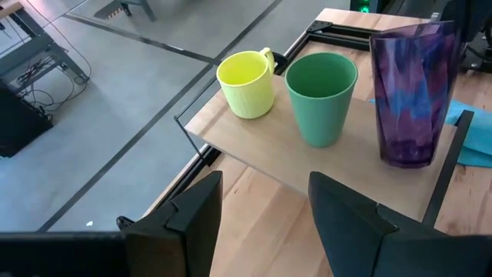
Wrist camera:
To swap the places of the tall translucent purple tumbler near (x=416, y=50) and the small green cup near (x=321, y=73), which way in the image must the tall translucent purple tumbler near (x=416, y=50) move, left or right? left
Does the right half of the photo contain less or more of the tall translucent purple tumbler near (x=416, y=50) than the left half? more
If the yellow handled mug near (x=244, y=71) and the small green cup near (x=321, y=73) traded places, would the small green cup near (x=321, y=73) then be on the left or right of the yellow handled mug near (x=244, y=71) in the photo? left
